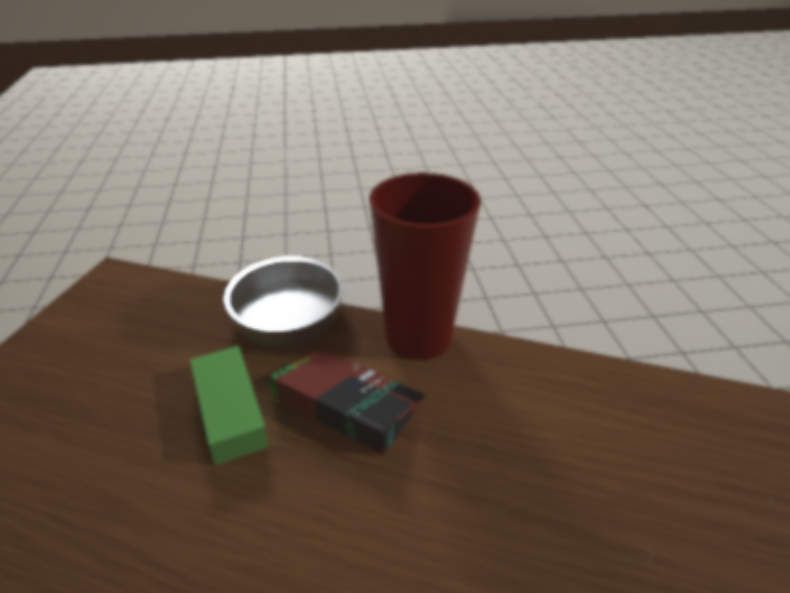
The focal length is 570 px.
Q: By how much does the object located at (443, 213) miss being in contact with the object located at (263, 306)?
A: About 0.03 m.
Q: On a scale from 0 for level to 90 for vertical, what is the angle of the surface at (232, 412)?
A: About 0 deg.
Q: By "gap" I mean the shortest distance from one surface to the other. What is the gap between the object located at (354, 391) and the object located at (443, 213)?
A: About 0.02 m.
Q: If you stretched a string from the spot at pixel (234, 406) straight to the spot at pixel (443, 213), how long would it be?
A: About 0.18 m.
